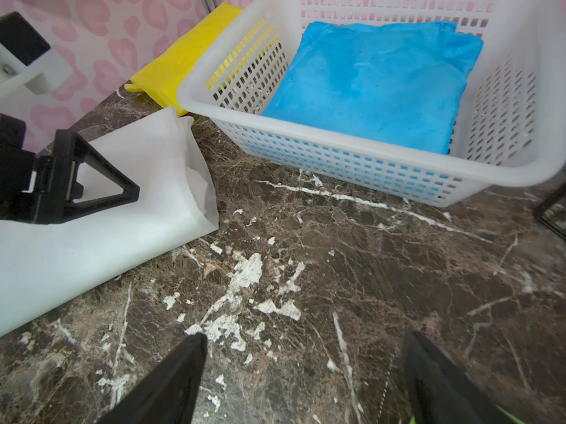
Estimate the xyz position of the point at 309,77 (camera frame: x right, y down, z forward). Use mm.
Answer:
(38, -174, 328)

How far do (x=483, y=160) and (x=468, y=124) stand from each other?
8.9cm

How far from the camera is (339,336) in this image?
0.221 meters

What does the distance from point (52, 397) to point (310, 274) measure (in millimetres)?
283

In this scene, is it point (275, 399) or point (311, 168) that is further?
point (311, 168)

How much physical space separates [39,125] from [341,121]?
57.5 cm

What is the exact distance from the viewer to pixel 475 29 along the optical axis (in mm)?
279

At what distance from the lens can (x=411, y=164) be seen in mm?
173

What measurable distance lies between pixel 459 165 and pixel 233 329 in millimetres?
241

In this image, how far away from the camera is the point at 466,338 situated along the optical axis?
0.650ft

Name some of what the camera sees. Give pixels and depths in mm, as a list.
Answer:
- tabletop (366, 274): 241 mm
- white slotted plastic basket (549, 110): 166 mm

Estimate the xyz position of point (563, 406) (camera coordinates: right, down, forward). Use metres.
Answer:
(0.214, 0.138, 0.166)

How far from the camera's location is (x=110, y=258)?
264 millimetres

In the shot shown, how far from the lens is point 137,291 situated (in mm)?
290

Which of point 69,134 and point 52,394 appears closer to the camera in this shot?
point 69,134

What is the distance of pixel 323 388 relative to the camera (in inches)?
8.11

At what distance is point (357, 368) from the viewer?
207 millimetres

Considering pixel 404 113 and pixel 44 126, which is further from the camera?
pixel 44 126
